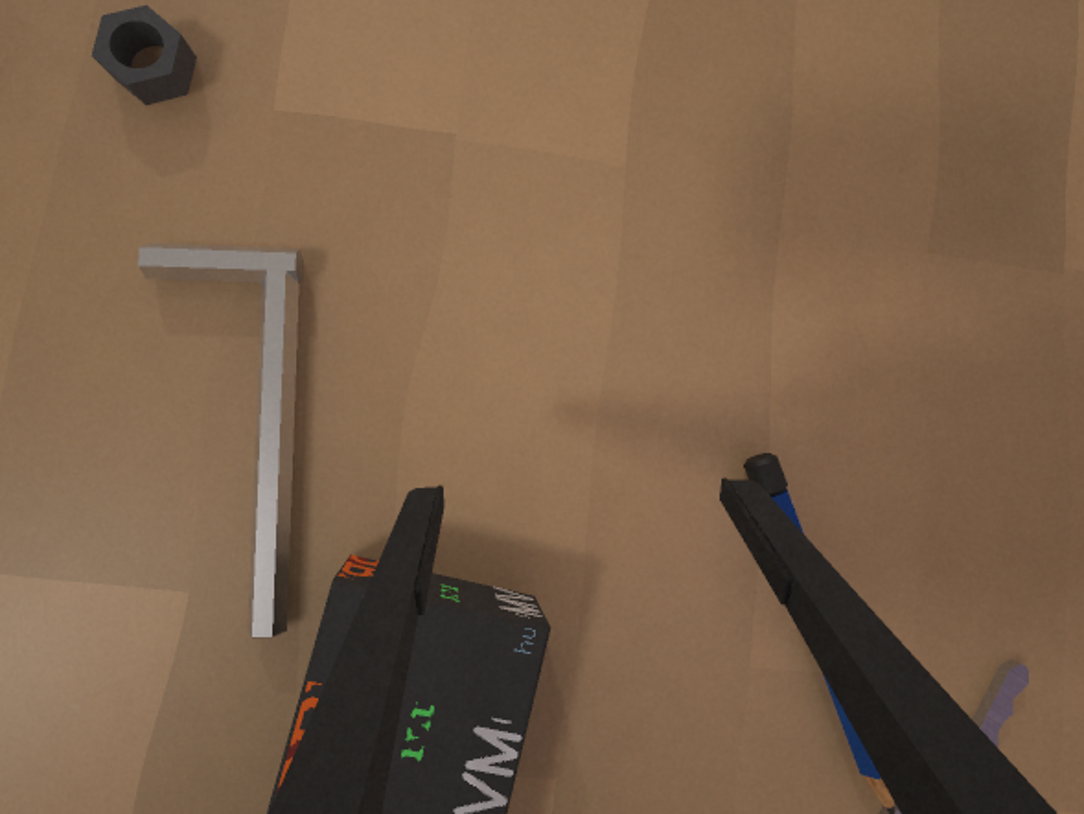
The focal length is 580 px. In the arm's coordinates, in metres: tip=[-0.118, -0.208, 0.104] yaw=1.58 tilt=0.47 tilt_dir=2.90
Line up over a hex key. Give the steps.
Hex key: pixel (269, 404)
Going straight down, the gripper lands at: (539, 469)
Error right in the picture ~ -0.058 m
Error up in the picture ~ 0.016 m
Picture right, in the arm's axes = (cos(yaw), sin(yaw)) = (cos(1.58), sin(1.58)) = (-0.009, 1.000)
Picture up, in the arm's axes = (-sin(yaw), cos(yaw)) = (-1.000, -0.009)
Move = error right * picture right + error up * picture up = -0.058 * (-0.009, 1.000) + 0.016 * (-1.000, -0.009) = (-0.015, -0.058) m
Target = tip + move = (-0.118, -0.208) + (-0.015, -0.058) = (-0.133, -0.266) m
Distance to move = sqrt((-0.015)**2 + (-0.058)**2) = 0.060 m
Lined up before the move (within 0.02 m)? 0.060 >= 0.02, so no
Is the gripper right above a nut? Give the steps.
Nut: pixel (140, 35)
Going straight down, the gripper lands at: (539, 469)
Error right in the picture ~ -0.087 m
Error up in the picture ~ 0.098 m
Picture right, in the arm's axes = (cos(yaw), sin(yaw)) = (cos(1.58), sin(1.58)) = (-0.009, 1.000)
Picture up, in the arm's axes = (-sin(yaw), cos(yaw)) = (-1.000, -0.009)
Move = error right * picture right + error up * picture up = -0.087 * (-0.009, 1.000) + 0.098 * (-1.000, -0.009) = (-0.097, -0.088) m
Target = tip + move = (-0.118, -0.208) + (-0.097, -0.088) = (-0.215, -0.296) m
Distance to move = sqrt((-0.097)**2 + (-0.088)**2) = 0.131 m
Lined up (within 0.02 m)? 0.131 >= 0.02, so no
